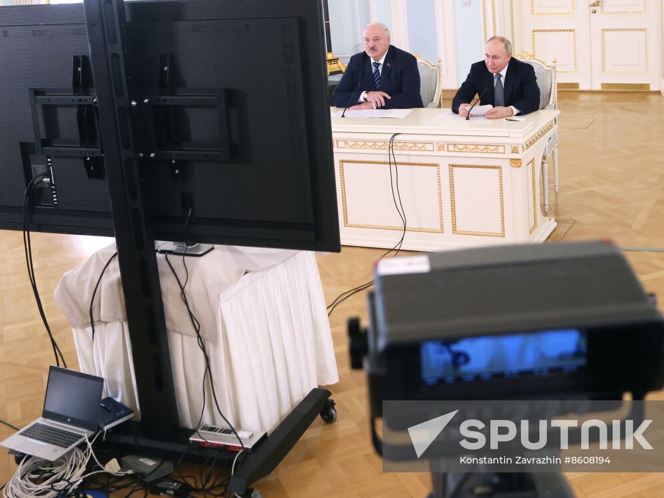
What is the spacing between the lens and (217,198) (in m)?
3.14

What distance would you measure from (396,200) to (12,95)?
2.94 meters

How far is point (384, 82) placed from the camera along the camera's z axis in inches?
248

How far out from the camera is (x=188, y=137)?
313 centimetres

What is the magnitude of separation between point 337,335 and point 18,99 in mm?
2070

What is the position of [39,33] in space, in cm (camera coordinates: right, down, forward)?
(-104, -77, 323)

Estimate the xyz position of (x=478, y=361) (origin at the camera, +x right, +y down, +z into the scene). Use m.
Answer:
(0.20, 0.15, 1.24)

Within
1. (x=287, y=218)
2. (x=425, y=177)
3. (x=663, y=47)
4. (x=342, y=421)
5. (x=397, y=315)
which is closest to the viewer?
(x=397, y=315)

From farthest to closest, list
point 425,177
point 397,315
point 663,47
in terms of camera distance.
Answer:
point 663,47, point 425,177, point 397,315

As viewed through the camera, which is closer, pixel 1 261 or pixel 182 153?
pixel 182 153

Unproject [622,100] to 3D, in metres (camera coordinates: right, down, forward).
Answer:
(3.19, -1.63, 9.85)

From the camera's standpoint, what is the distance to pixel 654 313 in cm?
121

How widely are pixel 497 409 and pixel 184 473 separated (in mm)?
2528

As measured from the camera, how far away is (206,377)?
3.57 meters

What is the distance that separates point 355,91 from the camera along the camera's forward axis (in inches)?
254

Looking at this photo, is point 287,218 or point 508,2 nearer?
point 287,218

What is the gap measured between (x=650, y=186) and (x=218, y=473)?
4457mm

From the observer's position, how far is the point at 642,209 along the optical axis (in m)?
6.25

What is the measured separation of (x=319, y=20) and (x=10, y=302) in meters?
3.66

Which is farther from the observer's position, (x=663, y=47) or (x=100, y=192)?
(x=663, y=47)

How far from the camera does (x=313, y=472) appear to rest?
11.6 feet

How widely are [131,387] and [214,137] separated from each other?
1308 millimetres

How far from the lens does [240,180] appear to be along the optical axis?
10.1 feet
